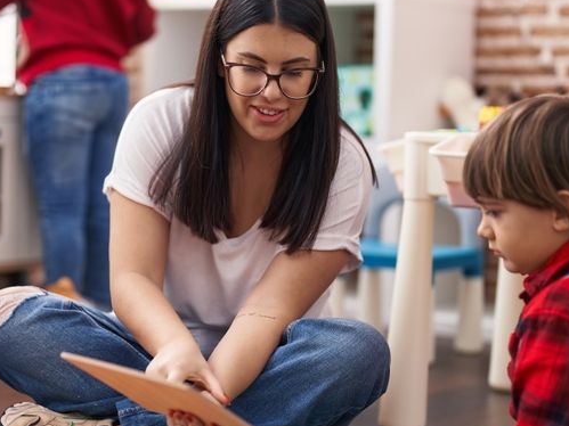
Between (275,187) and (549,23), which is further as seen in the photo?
(549,23)

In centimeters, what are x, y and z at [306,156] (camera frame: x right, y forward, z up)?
(4, 211, 9)

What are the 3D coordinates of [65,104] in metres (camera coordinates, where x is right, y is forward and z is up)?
(-0.62, 3.62, 0.31)

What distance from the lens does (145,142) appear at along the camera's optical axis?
6.93 ft

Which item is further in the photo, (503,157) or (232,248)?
(232,248)

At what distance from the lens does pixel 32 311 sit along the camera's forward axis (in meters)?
2.10

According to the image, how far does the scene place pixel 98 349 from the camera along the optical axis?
2.07 m

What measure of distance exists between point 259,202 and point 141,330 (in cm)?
33

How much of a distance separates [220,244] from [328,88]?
0.32 m

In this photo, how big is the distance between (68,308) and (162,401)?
503mm

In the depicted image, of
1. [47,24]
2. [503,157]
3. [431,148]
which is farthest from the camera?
[47,24]

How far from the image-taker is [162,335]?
1.92m

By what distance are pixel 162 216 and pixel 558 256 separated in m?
0.69

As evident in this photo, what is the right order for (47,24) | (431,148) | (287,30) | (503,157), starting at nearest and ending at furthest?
1. (503,157)
2. (287,30)
3. (431,148)
4. (47,24)

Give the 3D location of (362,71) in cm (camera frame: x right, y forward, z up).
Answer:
(24, 401, 44)

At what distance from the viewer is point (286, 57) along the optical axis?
6.45ft

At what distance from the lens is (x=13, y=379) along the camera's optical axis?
7.00ft

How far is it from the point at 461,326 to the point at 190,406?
78.8 inches

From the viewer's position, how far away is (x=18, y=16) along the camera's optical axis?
4.02m

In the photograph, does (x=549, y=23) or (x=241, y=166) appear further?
(x=549, y=23)

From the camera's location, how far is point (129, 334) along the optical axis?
214 centimetres

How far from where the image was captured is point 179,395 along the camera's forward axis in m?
1.57

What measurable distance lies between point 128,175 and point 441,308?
6.90 feet
